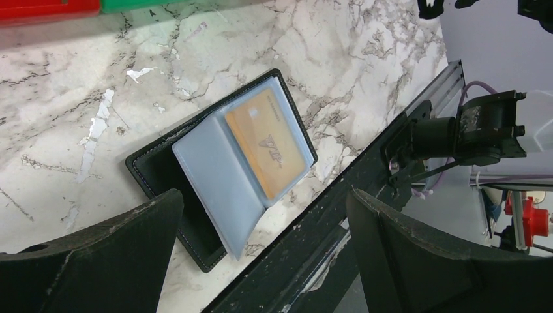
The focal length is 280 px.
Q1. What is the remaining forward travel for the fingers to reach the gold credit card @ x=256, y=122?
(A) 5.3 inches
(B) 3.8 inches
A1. B

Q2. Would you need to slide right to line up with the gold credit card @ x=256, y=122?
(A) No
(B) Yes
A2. A

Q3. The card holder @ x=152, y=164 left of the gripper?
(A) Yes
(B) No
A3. A

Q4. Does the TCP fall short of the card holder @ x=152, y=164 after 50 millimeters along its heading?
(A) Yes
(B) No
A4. B

